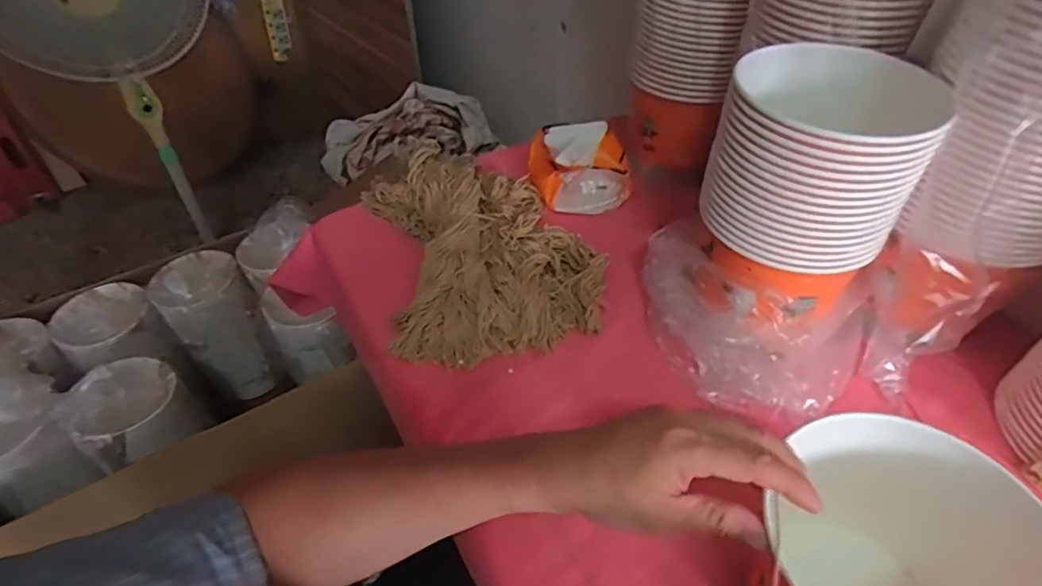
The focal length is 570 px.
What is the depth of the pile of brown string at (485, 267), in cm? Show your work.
Edge pixels: (363, 195), (598, 329)
True size ≈ 32.5 cm
Apparent size = sqrt((598 - 363)^2 + (329 - 195)^2) = 271 px
Distance = focal length * true size / apparent size = 570 * 32.5 / 271 = 68.4 cm
